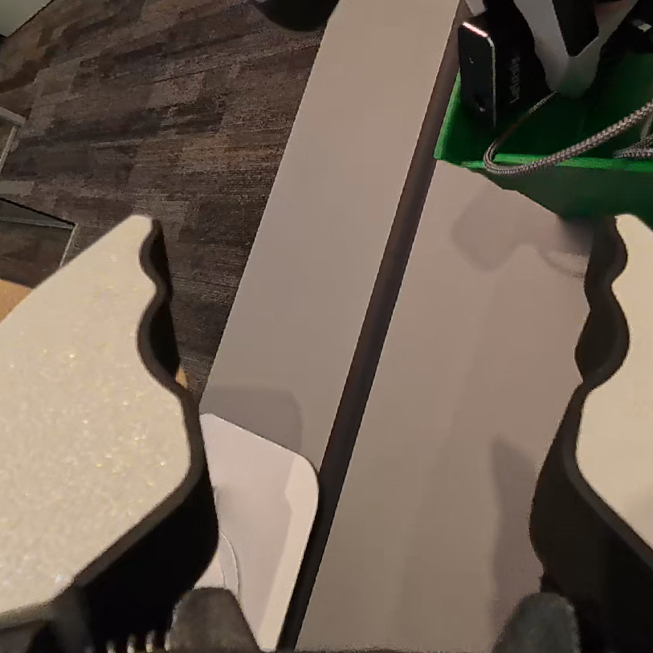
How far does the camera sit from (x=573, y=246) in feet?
1.154

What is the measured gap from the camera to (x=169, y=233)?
2.161 m

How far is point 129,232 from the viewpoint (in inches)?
4.60

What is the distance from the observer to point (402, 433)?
1.334 ft

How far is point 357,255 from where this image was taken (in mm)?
473

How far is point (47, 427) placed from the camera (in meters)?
0.082

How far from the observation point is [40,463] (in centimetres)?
7.8

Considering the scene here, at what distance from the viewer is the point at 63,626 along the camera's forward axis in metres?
0.066

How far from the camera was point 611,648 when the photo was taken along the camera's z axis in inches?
2.85
